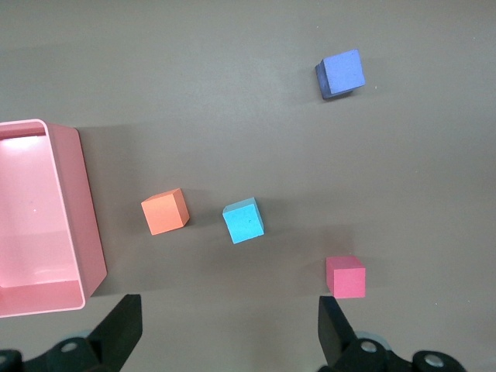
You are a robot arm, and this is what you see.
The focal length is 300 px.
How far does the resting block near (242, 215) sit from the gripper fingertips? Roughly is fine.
14in.
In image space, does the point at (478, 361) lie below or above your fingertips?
Below.
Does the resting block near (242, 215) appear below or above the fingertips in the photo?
Above.
